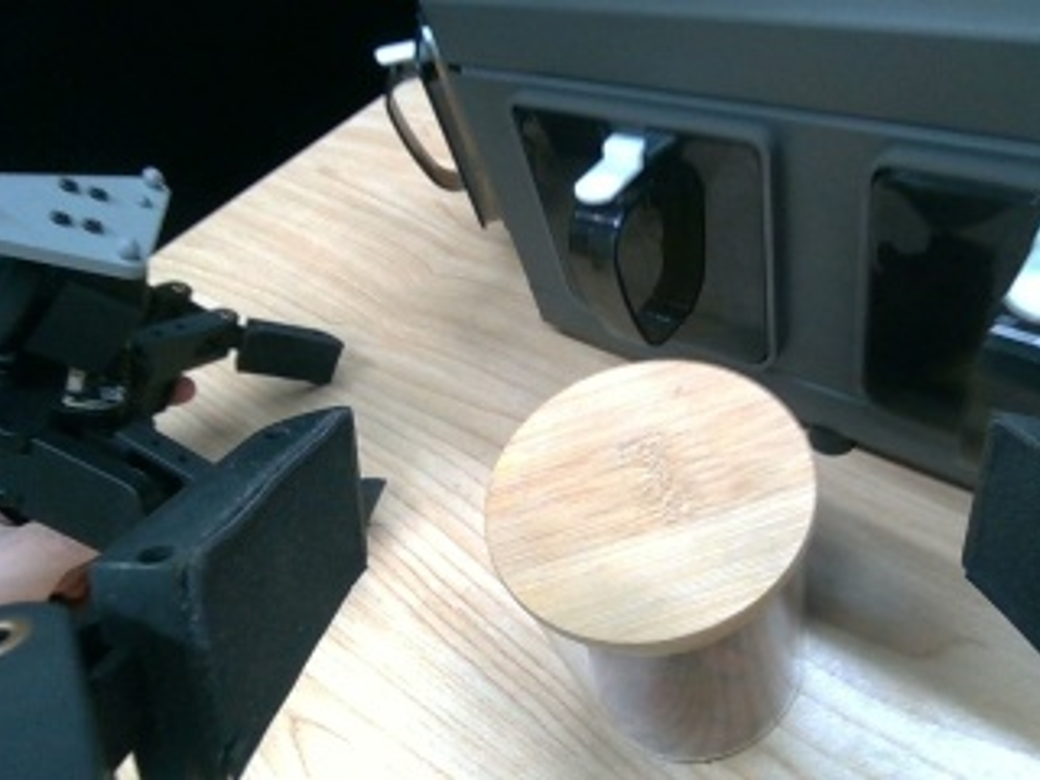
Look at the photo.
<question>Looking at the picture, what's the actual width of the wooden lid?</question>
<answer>roughly 2.5 in</answer>
